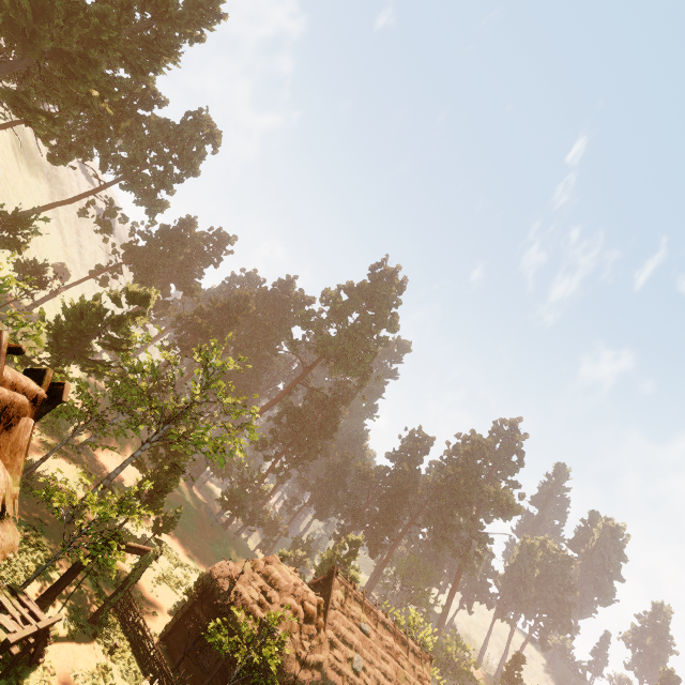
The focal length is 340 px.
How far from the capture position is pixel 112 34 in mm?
27062

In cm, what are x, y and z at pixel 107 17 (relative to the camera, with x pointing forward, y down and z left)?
(2716, -2576, 1863)

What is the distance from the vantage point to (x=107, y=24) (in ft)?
89.6

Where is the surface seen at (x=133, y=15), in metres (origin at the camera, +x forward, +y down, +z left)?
(29.03, -27.72, 17.74)

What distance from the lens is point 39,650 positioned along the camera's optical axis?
10953mm

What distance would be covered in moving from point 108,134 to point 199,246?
23.4 meters

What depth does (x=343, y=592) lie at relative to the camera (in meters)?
25.8

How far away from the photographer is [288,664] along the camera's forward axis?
1659 centimetres

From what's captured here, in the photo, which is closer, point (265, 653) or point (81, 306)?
point (265, 653)

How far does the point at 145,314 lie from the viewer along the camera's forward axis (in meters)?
30.8

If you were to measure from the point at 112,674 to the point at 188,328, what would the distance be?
4265 cm

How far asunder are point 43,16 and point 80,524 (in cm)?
3450

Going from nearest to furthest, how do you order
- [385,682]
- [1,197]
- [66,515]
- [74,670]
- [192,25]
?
[74,670]
[66,515]
[385,682]
[192,25]
[1,197]

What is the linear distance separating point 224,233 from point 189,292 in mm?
12358

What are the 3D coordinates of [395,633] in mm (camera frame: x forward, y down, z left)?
(27375, 23226, -4235)

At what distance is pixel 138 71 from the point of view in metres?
31.6

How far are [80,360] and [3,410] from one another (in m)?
28.7

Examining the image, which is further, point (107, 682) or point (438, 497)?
point (438, 497)

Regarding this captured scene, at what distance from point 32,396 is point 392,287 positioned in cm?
6301

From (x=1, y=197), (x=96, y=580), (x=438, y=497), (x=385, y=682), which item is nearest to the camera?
(x=96, y=580)

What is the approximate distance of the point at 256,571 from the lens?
2036 cm

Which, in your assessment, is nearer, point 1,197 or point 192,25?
point 192,25

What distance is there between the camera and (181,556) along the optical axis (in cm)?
3145
